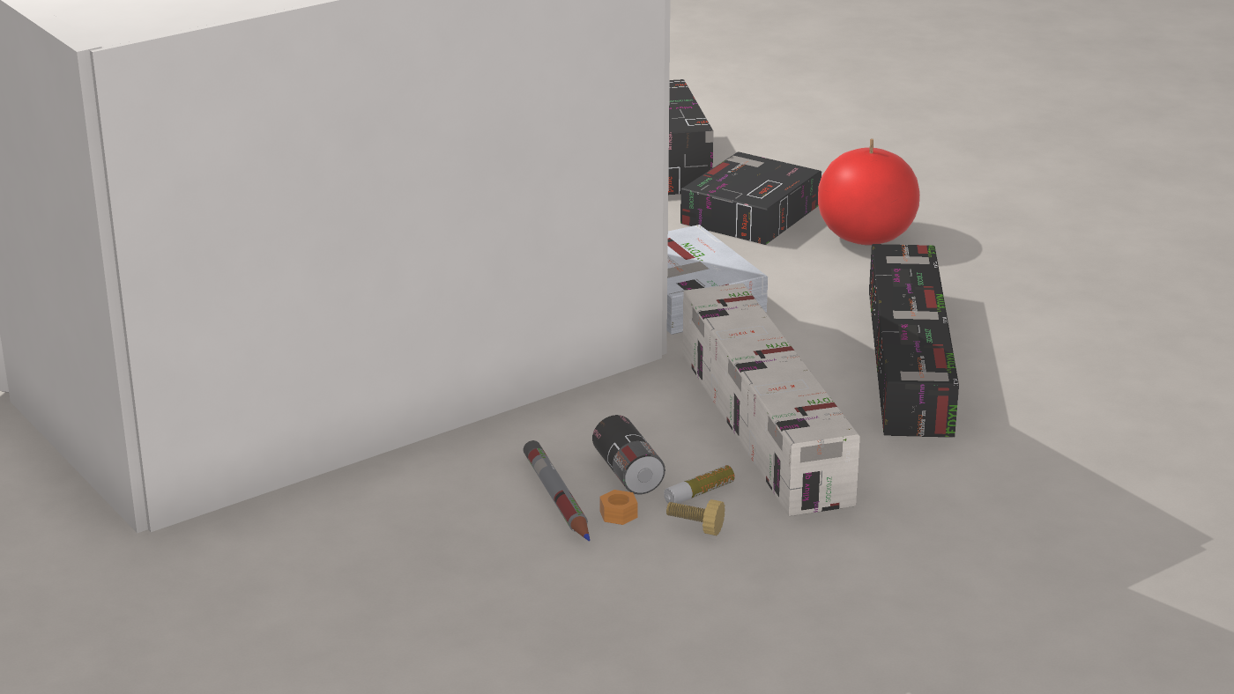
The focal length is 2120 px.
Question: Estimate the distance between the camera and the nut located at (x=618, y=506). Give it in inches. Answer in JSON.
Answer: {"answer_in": 46.6}

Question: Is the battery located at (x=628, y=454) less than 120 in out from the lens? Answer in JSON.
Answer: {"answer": true}

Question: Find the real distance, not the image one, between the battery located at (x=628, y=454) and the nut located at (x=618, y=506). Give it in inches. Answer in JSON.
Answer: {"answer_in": 1.5}

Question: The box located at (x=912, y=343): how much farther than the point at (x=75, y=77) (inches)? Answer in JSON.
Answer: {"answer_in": 9.5}

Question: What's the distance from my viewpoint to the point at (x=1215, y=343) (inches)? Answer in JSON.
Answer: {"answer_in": 54.4}

